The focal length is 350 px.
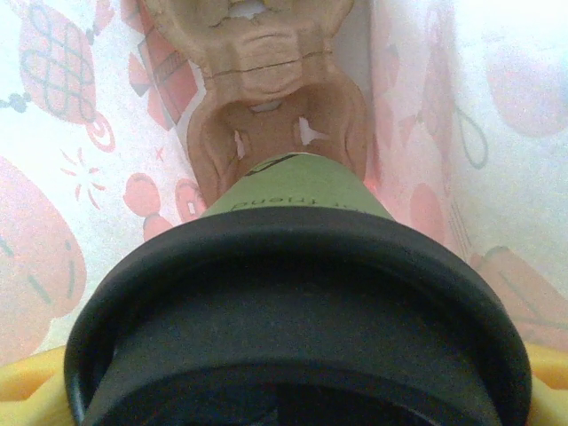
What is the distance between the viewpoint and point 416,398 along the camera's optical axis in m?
0.050

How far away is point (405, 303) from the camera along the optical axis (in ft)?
0.200

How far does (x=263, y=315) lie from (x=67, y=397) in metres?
0.040

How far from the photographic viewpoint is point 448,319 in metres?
0.064

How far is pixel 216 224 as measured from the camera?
0.059 metres

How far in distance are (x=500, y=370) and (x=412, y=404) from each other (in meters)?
0.026

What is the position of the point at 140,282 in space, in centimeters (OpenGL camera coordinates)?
(-2.6, -1.2, -6.0)

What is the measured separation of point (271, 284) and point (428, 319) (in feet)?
0.093

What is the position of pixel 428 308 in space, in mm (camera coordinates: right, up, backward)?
(26, -17, -63)

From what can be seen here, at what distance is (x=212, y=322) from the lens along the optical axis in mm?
55

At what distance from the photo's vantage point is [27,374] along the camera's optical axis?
0.067m

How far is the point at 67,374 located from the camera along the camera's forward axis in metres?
0.068

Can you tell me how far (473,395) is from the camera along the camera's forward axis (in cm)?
5.1

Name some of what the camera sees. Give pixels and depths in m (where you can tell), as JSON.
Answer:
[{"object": "brown cardboard carrier", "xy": [266, 80]}, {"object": "takeout coffee", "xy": [297, 192], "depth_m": 0.083}, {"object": "black lid", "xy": [293, 302], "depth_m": 0.056}]

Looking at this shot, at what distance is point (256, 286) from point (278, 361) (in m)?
0.013
